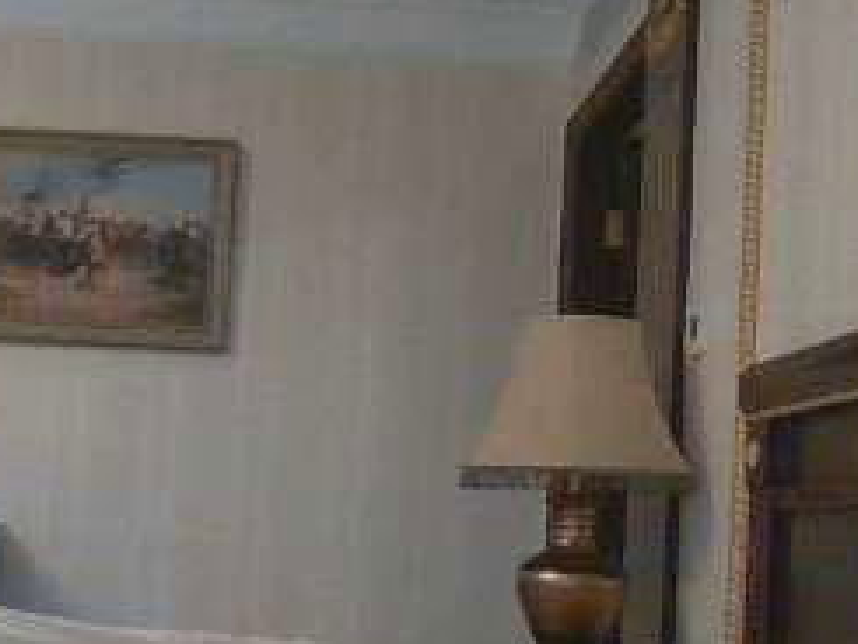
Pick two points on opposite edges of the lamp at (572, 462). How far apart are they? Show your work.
Physical span ≈ 57.7 cm
Endpoints: (530, 320), (618, 618)
Span in pixels = √((618 − 530)² + (618 − 320)²) = 311 px
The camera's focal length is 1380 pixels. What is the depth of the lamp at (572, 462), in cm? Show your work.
Depth = focal length × physical span ÷ span in pixels = 1380 × 57.7 ÷ 311 = 256.0 cm
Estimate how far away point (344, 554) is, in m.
3.77
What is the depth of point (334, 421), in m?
3.80
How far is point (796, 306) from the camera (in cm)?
207.7
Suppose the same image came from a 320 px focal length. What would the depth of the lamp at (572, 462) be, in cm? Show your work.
Depth = focal length × physical span ÷ span in pixels = 320 × 57.7 ÷ 311 = 59.4 cm
